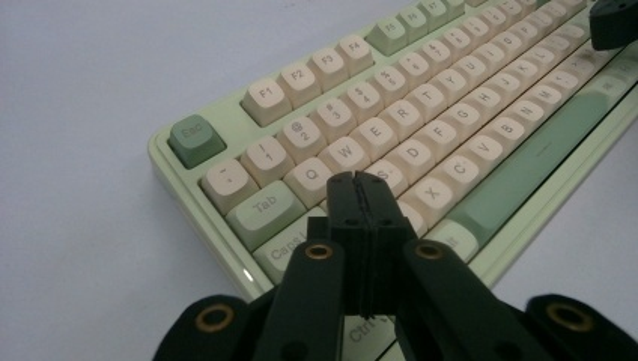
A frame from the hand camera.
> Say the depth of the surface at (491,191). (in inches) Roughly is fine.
approximately 5 inches
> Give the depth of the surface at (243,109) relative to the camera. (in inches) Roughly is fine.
approximately 6 inches
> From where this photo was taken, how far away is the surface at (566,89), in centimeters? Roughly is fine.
approximately 17 centimeters
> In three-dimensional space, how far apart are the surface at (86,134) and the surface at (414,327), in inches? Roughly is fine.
approximately 8 inches
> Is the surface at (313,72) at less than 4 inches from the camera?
no
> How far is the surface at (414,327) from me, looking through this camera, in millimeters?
approximately 67 millimeters
